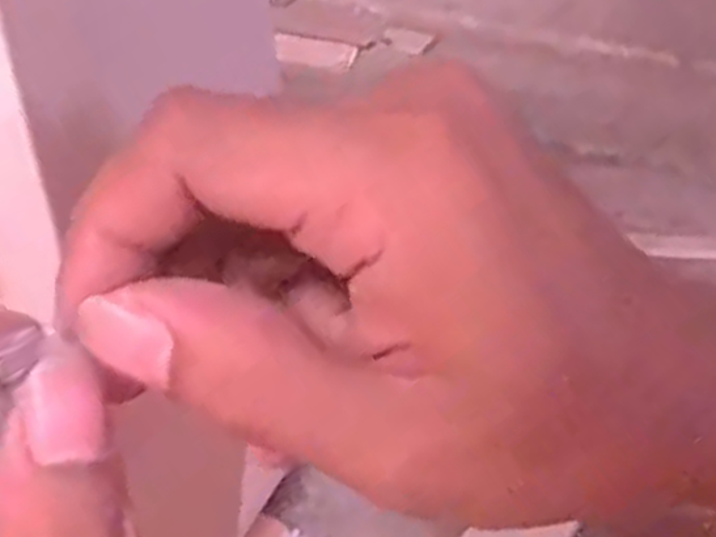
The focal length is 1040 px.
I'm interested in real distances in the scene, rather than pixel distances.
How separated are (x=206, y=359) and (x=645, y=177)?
4.071 ft

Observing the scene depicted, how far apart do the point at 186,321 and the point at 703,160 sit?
1.307 m

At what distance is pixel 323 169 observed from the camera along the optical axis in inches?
6.60

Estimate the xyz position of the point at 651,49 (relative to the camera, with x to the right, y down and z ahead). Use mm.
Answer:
(450, -337, 1590)

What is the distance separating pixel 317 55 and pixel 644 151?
0.612 metres

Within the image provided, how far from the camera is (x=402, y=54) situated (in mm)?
1705

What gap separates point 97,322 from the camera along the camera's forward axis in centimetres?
18.5

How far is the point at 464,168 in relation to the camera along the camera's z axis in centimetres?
17.2

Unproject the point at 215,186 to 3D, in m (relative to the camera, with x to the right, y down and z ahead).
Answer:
(-0.024, -0.014, 0.172)

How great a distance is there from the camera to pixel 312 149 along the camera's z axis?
167 millimetres

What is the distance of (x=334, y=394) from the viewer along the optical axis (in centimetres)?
18.1

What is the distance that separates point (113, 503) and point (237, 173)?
0.062 m

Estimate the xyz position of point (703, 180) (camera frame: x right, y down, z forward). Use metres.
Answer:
(0.453, -0.116, 1.363)

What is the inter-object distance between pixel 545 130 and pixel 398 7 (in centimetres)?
44.5

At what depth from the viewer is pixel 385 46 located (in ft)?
5.679

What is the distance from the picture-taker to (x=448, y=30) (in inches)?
67.37

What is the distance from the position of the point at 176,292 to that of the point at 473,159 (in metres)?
0.057

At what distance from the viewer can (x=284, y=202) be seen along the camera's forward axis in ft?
0.561
